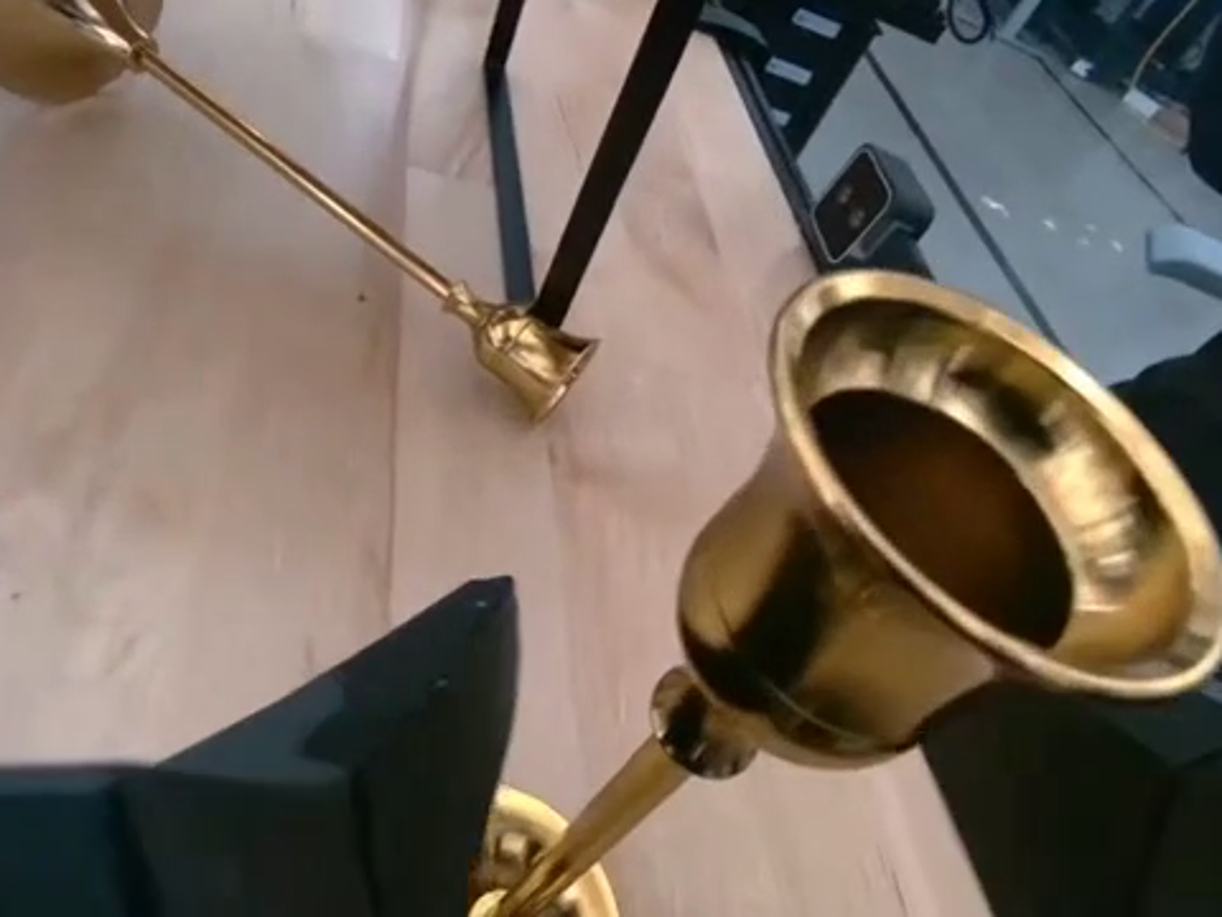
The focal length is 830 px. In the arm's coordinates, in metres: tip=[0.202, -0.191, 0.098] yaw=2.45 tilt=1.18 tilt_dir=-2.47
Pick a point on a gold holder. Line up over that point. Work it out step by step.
Gold holder: pixel (52, 47)
Where the gripper would land: (714, 609)
Gap right in the image ≈ -0.169 m
Gap up in the image ≈ 0.195 m
Image right, in the arm's axes = (cos(yaw), sin(yaw)) = (cos(2.45), sin(2.45)) = (-0.770, 0.638)
Image up, in the arm's axes = (-sin(yaw), cos(yaw)) = (-0.638, -0.770)
Move = gap right × image right + gap up × image up = -0.169 × (-0.770, 0.638) + 0.195 × (-0.638, -0.770) = (0.006, -0.258) m
New position = tip + move = (0.202, -0.191) + (0.006, -0.258) = (0.208, -0.449) m
Length of the move = √(0.006² + (-0.258)²) = 0.258 m
Lined up before the move (within 0.02 m)? 0.258 ≥ 0.02, so no
